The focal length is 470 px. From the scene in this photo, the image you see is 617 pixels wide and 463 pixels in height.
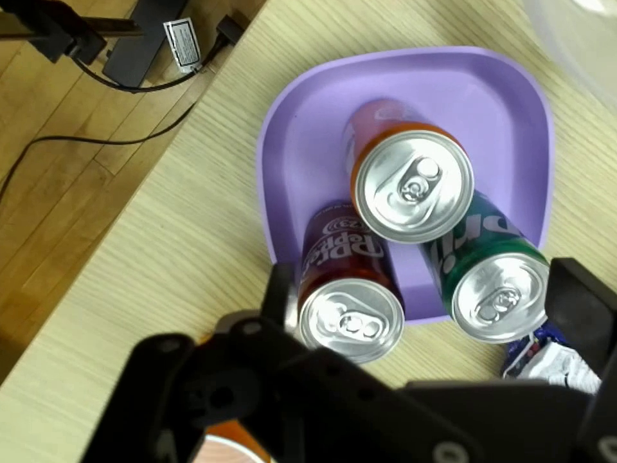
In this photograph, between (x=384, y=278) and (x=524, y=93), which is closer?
(x=384, y=278)

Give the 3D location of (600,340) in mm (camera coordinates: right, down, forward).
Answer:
(81, 30, 126)

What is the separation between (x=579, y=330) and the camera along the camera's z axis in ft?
0.448

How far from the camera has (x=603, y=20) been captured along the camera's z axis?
0.274 metres

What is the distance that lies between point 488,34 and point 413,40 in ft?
0.148

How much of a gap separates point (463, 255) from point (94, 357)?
0.302 metres

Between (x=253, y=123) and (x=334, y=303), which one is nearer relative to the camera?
(x=334, y=303)

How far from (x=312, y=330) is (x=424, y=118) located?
0.155m

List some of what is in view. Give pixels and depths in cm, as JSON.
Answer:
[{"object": "purple rounded-square tray", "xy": [277, 155], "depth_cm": 30.9}]

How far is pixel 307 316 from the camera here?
9.07 inches

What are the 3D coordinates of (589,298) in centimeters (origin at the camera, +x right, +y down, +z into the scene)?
(8.1, 1.9, 13.1)

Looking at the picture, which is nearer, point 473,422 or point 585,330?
point 473,422

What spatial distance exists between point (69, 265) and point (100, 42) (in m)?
1.010

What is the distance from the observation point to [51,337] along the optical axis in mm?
376

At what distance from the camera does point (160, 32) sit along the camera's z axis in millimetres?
938

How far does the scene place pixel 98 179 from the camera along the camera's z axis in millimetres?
1117

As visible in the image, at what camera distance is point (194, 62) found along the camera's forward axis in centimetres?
94.1

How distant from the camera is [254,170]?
31.8 centimetres
